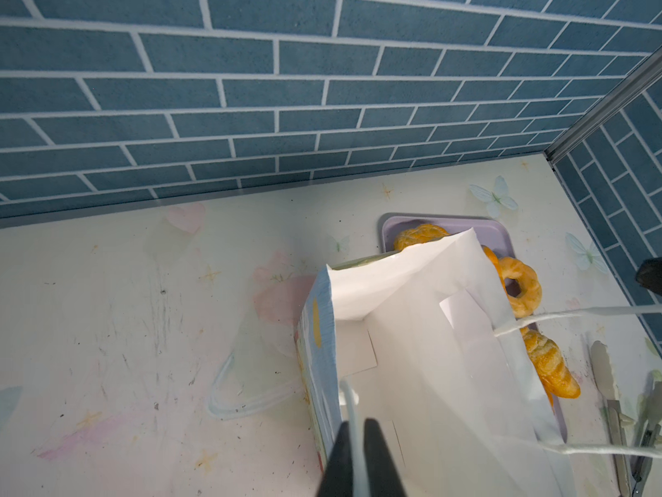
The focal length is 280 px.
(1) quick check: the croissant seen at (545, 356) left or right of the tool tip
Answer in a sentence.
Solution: Measured against the claw, the croissant seen at (545, 356) lies right.
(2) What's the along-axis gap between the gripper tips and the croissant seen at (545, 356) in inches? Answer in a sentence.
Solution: Depth-wise, along the approach, the croissant seen at (545, 356) lies in front of the fingers by 10.3 inches.
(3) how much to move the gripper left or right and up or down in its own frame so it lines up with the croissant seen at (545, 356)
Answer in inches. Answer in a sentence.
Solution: Aligning the claw with the croissant seen at (545, 356) in the gripper's frame takes 11.5 inches right and 8.3 inches down.
